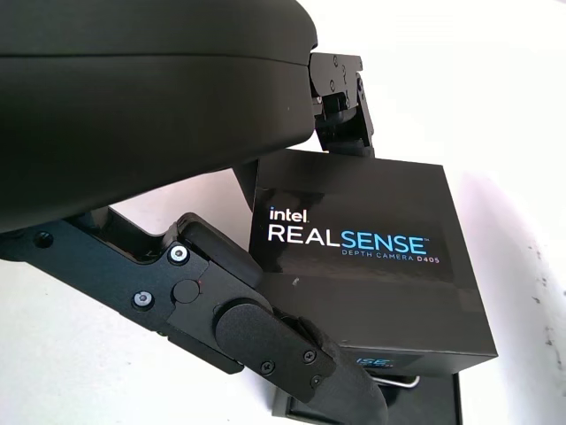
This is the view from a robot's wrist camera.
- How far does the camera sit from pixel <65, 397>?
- Approximately 17.8 centimeters.
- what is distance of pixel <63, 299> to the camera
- Somewhere near 19.9 centimeters.
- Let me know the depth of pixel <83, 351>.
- Around 18.9 centimeters.
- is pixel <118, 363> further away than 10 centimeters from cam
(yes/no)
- Yes.
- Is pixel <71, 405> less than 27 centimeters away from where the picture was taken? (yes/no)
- Yes.
